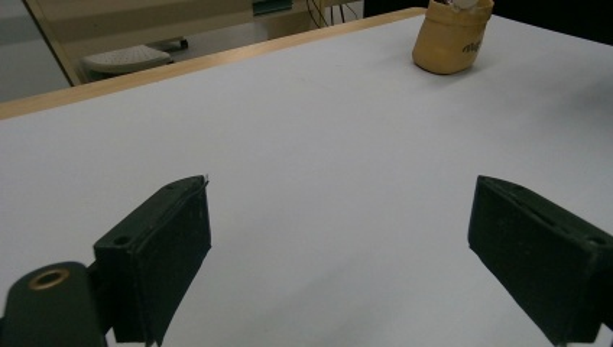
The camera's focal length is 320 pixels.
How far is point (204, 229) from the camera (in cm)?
9.2
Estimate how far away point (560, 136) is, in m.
0.299
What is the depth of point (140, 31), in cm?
125.8
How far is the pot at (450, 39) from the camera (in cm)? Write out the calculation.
True size: about 7.6 cm
Opposite edges: (423, 23), (482, 43)
Size in pixels = sqrt((482 - 423)^2 + (43 - 23)^2) = 62 px
Depth = focal length * true size / size in pixels = 320 * 7.6 / 62 = 39.2 cm
